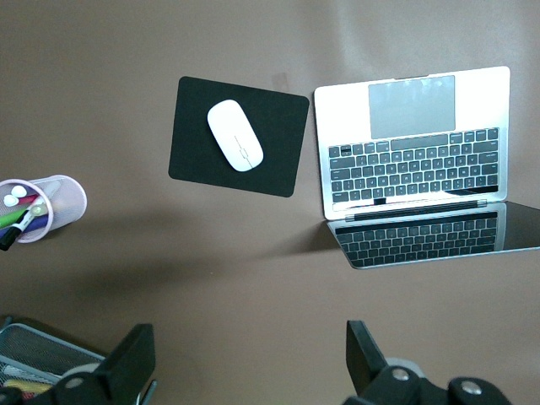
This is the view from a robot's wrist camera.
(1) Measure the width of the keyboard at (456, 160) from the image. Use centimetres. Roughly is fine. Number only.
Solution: 9
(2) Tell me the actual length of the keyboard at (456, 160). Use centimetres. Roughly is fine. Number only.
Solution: 27
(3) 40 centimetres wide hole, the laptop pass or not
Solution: Yes
